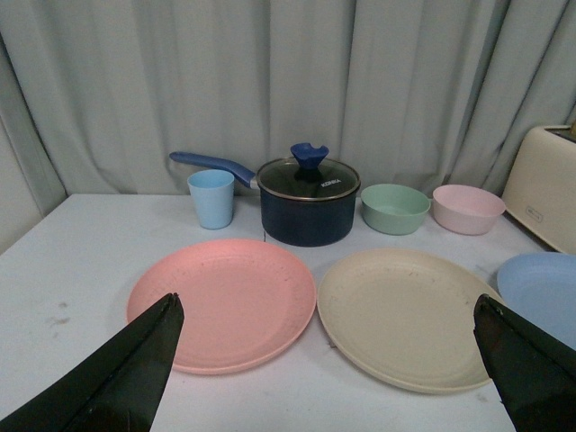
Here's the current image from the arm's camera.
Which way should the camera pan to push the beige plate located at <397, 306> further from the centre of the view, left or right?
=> left
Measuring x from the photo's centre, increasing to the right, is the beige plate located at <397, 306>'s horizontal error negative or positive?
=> positive
